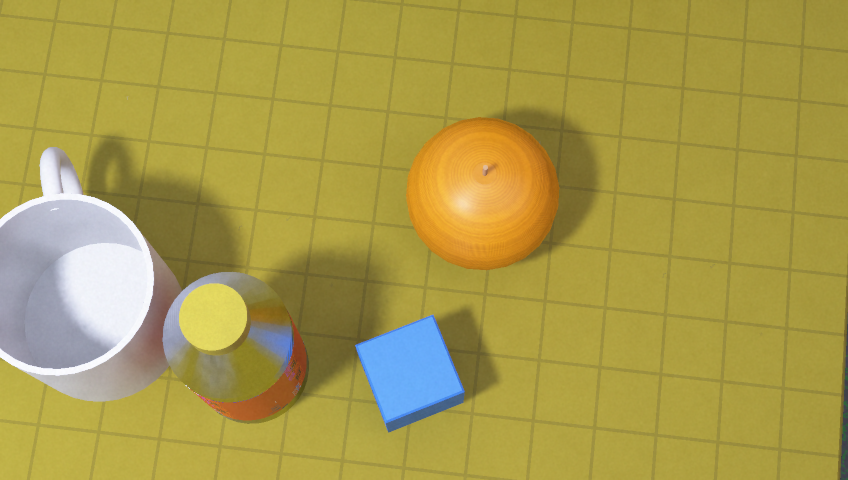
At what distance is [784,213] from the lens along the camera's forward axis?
77.7 cm

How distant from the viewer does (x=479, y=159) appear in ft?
2.329

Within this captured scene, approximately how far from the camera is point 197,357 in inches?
25.26

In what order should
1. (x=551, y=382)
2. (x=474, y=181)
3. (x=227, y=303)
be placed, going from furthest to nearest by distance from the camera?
(x=551, y=382)
(x=474, y=181)
(x=227, y=303)

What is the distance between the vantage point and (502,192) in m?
0.707

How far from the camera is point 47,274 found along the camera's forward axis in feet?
2.520

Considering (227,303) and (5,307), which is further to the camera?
(5,307)

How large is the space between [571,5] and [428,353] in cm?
22.6

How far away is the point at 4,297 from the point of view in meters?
0.726

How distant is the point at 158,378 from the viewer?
2.486ft

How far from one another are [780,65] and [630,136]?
3.74 inches

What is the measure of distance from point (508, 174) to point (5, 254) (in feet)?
0.832

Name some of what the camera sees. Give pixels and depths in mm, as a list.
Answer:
- bottle [236,347]: 631 mm
- mug [81,291]: 765 mm

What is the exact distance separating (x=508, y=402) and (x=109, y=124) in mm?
269

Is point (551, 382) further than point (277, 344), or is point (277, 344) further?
point (551, 382)

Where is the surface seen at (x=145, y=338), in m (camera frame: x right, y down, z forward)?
(-0.135, 0.048, 0.691)

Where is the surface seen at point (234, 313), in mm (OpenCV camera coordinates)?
(-83, 32, 624)

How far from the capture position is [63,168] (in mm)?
737
